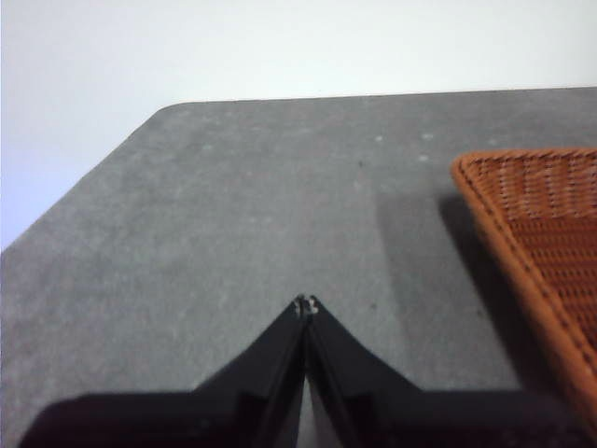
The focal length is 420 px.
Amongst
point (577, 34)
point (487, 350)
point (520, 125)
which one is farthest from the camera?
point (577, 34)

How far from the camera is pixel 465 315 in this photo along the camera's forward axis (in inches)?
11.83

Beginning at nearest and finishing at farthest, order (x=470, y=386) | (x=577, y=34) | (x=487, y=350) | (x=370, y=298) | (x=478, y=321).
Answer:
(x=470, y=386) < (x=487, y=350) < (x=478, y=321) < (x=370, y=298) < (x=577, y=34)

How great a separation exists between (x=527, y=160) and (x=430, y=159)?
15.0 cm

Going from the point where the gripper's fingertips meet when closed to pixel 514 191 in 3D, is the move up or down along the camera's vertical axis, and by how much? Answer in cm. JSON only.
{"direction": "up", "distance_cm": 5.6}

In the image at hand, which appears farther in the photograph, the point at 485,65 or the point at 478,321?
the point at 485,65

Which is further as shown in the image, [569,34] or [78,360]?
[569,34]

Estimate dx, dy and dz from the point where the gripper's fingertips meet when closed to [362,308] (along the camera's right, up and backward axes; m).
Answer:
(0.042, -0.034, -0.177)

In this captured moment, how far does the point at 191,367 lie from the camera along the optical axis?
0.28m

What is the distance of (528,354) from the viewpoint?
270 mm

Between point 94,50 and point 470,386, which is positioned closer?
point 470,386

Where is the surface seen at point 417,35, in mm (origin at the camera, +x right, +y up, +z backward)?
(179, 304, -682)

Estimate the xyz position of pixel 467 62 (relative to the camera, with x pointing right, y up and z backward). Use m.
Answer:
(0.267, 0.268, -0.702)

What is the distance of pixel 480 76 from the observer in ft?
2.34

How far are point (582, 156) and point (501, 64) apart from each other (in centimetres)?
40.2

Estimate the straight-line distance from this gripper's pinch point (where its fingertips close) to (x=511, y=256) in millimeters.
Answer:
172

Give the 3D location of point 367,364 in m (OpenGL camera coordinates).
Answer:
(0.013, -0.029, -0.088)

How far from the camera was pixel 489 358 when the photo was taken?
269 mm

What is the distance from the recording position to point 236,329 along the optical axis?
300 mm

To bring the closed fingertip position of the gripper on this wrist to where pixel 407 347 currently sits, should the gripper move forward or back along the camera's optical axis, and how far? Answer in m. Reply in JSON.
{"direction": "forward", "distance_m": 0.146}

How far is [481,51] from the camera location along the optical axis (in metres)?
0.69

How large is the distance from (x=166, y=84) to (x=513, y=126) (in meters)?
0.55

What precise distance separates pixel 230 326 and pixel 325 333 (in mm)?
213

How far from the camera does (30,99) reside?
74.0 cm

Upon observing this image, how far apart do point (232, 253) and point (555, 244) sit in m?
0.27

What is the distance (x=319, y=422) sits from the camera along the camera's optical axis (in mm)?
103

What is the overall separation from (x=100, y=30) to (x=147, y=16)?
3.28 inches
